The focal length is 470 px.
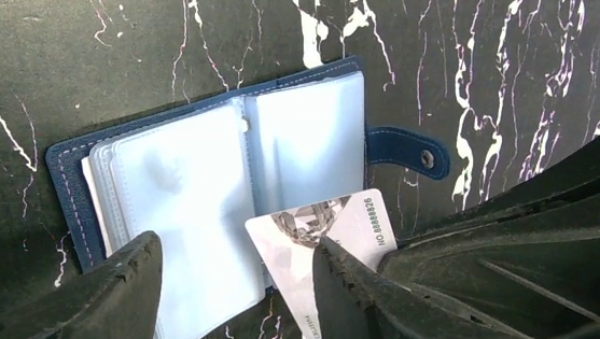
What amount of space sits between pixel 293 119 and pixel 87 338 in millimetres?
141

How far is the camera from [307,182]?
21.7 centimetres

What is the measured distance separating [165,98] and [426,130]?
18.2cm

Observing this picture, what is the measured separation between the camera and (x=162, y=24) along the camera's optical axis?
171 mm

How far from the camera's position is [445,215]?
0.344 metres

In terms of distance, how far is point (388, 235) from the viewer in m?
0.184

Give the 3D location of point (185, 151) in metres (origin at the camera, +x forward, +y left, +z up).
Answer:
(0.175, 0.044, 0.007)

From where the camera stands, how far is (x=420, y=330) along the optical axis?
7.5 centimetres

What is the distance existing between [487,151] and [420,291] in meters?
0.205

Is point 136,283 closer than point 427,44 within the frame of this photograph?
Yes

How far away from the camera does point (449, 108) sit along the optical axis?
317mm

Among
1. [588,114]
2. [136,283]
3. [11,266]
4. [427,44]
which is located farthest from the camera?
[588,114]

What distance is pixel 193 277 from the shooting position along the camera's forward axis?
189 mm

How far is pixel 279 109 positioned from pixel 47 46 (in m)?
0.092

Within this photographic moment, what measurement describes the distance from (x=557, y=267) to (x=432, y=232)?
44mm

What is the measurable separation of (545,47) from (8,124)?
38.9 cm

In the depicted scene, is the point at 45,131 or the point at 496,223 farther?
the point at 496,223

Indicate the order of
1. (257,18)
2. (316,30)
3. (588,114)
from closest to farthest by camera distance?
1. (257,18)
2. (316,30)
3. (588,114)

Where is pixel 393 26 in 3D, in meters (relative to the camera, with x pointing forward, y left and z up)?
(0.262, -0.049, 0.077)

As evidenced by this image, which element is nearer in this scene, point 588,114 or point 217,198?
point 217,198

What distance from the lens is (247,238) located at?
20.5 centimetres

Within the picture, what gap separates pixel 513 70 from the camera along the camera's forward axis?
364 millimetres

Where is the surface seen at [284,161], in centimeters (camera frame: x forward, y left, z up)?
(20.6, 0.7, 0.3)
